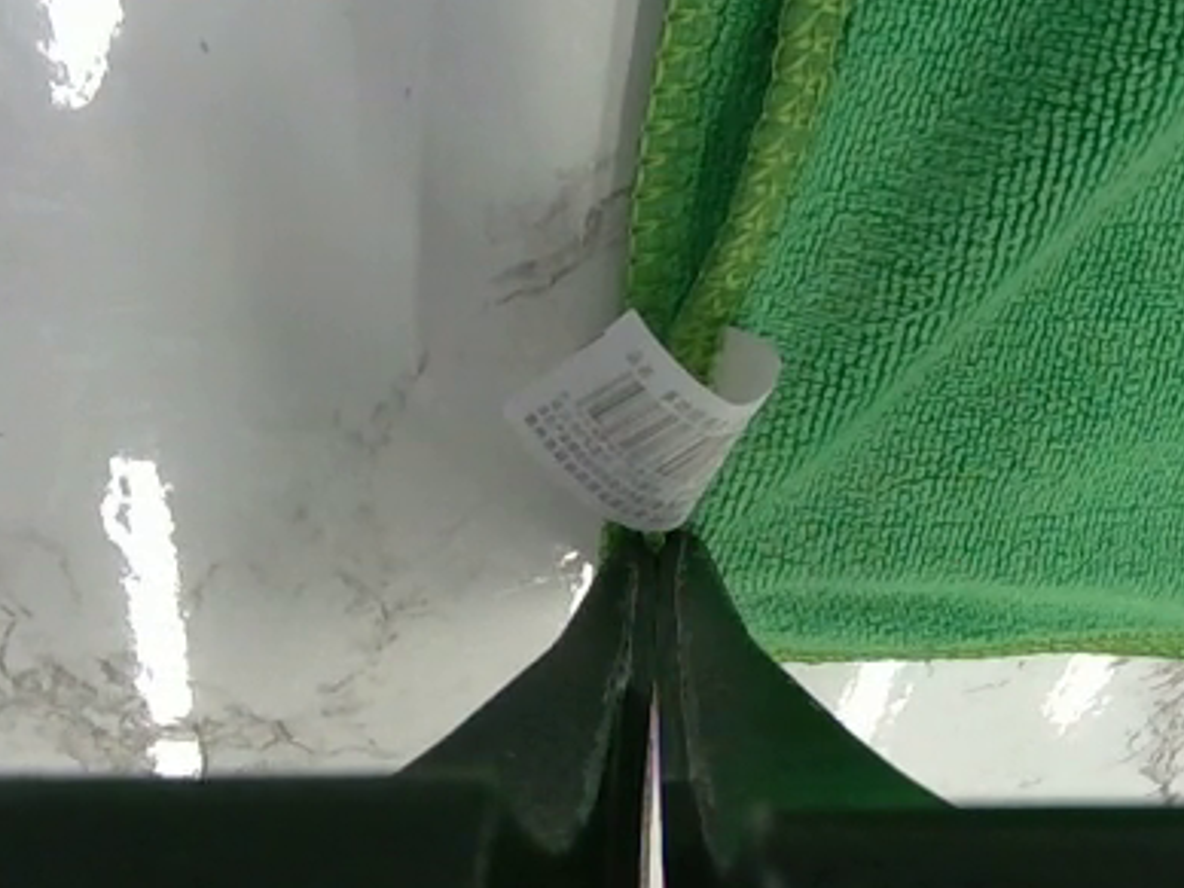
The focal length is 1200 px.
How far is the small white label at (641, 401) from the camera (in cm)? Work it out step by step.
Physical span ≈ 2.0 cm
Endpoints: (576, 357), (725, 457)
Apparent span = √((725 − 576)² + (457 − 357)²) = 179 px
Depth = focal length × physical span / apparent span = 1200 × 2.0 / 179 = 13.4 cm
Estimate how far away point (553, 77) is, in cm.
11.1
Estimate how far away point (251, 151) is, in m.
0.11
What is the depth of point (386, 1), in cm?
10.4
